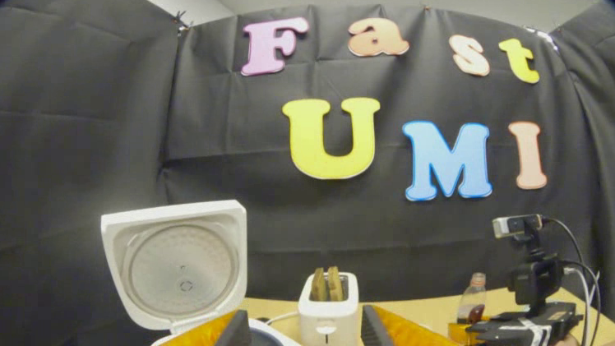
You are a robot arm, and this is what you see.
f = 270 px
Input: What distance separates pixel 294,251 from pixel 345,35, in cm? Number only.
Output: 100.2
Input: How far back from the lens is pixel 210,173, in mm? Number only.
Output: 945
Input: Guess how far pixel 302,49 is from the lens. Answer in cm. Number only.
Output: 97.3
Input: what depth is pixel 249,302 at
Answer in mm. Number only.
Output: 836
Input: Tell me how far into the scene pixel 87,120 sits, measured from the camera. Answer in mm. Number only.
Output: 625
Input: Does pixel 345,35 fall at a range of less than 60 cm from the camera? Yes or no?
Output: No
